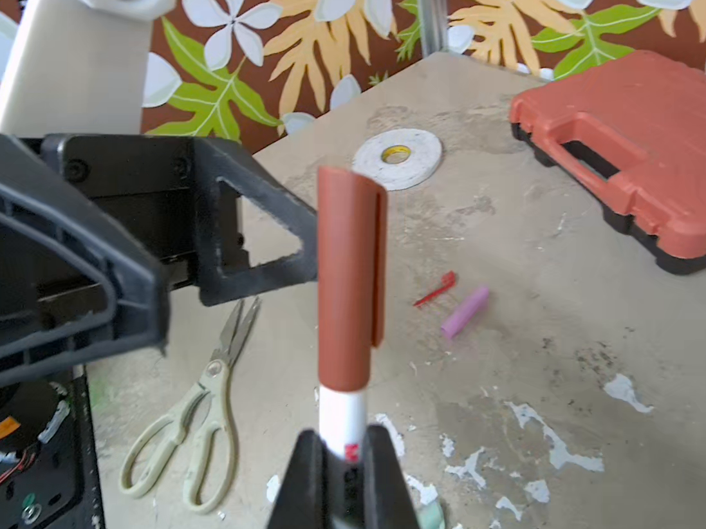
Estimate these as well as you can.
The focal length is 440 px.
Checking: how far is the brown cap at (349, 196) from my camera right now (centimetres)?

8.2 centimetres from the camera.

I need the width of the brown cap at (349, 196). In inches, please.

0.5 inches or so.

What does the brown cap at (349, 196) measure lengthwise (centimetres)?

Somewhere around 4.0 centimetres.

